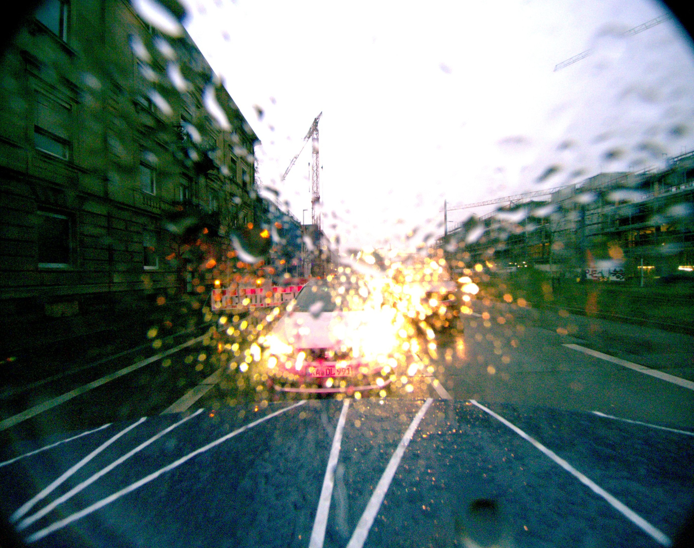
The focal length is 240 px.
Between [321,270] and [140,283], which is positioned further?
[321,270]

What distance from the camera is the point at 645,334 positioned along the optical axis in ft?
18.9

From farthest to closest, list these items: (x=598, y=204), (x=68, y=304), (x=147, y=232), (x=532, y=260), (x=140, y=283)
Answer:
(x=532, y=260) > (x=598, y=204) > (x=147, y=232) > (x=140, y=283) > (x=68, y=304)

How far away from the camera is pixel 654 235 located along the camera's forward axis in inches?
1401

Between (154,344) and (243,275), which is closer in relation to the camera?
(154,344)

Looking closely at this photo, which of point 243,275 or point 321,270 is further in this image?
point 321,270

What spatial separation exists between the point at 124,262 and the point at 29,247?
291 cm

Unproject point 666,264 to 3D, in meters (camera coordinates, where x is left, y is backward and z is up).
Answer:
(-44.80, -34.29, 1.70)

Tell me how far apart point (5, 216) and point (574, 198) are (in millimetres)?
70329

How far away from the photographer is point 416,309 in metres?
7.56

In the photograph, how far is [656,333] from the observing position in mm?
5673

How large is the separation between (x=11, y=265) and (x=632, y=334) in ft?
53.3

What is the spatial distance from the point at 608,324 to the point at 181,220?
17.4 meters

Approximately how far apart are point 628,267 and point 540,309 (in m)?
57.3

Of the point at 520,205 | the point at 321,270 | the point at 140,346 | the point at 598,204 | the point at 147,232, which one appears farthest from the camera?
the point at 520,205

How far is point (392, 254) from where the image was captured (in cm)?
6728

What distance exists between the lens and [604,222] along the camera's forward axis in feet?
143

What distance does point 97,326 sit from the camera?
7.50 meters

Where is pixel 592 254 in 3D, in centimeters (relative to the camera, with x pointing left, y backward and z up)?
(-4490, -4477, 407)

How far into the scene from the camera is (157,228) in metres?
11.9

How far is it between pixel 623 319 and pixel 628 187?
178ft

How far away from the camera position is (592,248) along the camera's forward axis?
153 ft

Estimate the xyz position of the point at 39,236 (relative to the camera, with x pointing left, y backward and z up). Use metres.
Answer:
(9.68, -7.63, 1.26)
